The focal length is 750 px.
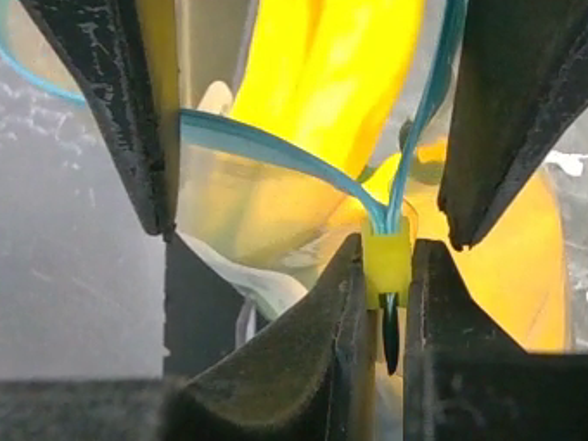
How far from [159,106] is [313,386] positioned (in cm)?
5.4

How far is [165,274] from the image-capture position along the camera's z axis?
0.474 metres

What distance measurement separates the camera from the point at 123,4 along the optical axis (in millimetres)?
92

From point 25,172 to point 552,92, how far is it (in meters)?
0.455

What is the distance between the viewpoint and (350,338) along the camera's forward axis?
9.5 cm

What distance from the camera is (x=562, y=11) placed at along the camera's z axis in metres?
0.093

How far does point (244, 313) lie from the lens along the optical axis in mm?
459

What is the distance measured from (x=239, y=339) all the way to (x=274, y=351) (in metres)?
0.372

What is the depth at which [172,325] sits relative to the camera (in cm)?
46.8

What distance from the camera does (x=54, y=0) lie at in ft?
0.300

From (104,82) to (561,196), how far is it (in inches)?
14.71

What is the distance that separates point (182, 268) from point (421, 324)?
38.4cm

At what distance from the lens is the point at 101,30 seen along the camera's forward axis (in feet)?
0.312

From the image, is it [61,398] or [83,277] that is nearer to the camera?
[61,398]

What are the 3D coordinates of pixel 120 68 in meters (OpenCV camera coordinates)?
(-0.022, -0.020, 0.101)

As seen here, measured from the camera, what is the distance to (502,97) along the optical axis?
11.7 centimetres

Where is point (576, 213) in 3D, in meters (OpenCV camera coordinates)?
(0.167, -0.003, 0.425)

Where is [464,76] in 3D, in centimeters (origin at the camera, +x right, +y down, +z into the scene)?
(3.2, -2.7, 13.8)

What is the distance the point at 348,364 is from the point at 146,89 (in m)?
0.047
